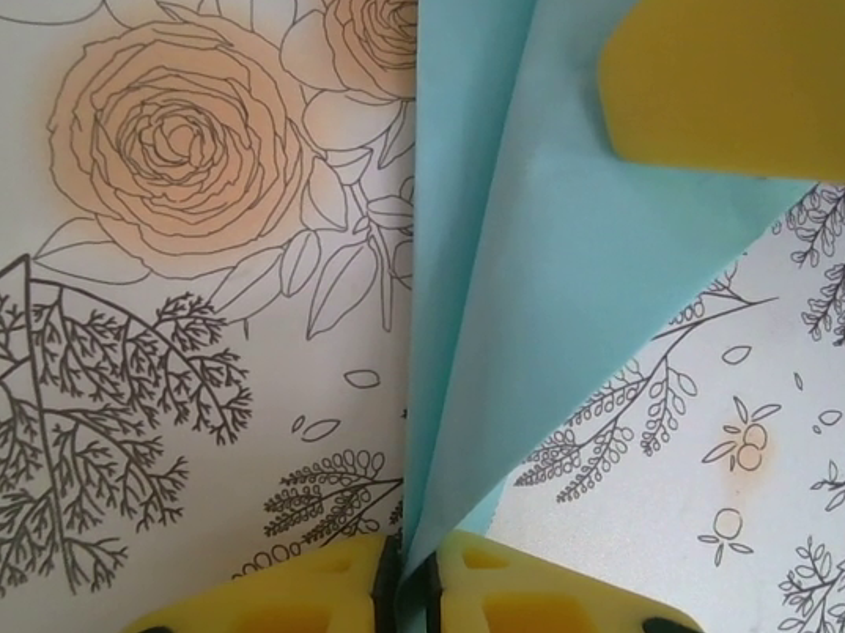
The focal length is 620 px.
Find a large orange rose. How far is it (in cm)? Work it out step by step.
Location: (178, 140)
Edge pixels: (135, 29), (230, 264)
Size in the image = sqrt((230 - 135)^2 + (264 - 29)^2) = 253 px
Real size ≈ 4.0 cm
Depth = focal length * real size / size in the image = 620 * 4.0 / 253 = 9.8 cm
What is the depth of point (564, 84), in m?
0.089
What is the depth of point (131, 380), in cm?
8.9
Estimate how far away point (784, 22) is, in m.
0.053
